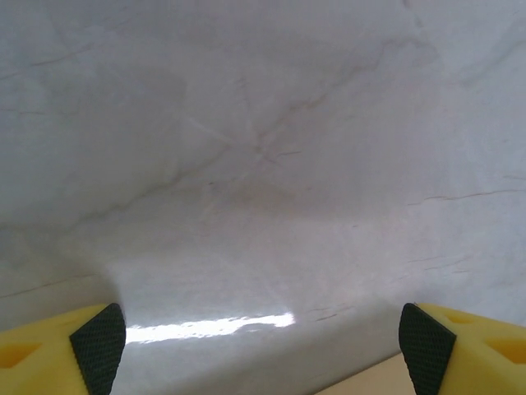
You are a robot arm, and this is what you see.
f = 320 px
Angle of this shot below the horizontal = 64°
